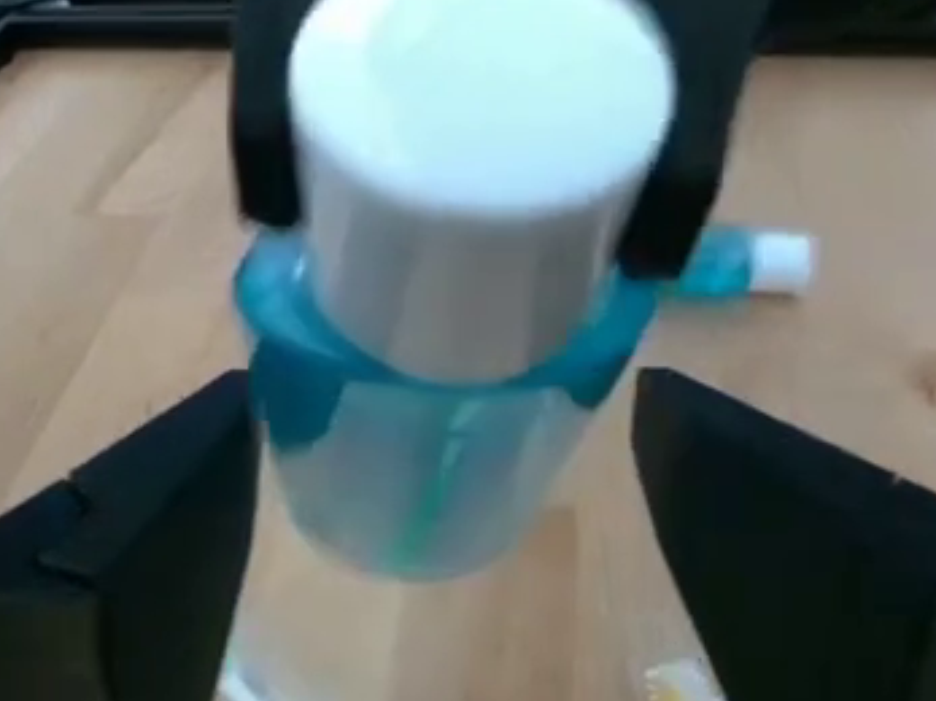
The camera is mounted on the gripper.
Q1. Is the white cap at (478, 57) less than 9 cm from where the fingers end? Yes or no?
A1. yes

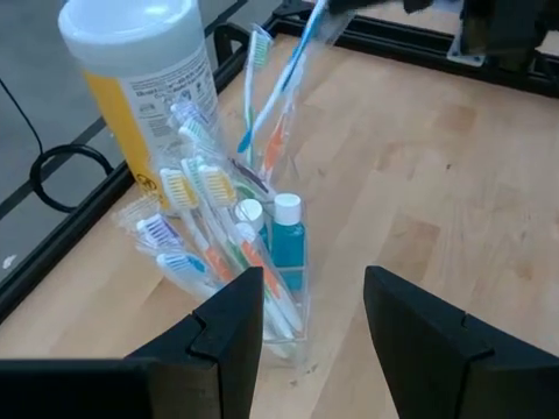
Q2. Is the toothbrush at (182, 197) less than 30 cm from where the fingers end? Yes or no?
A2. yes

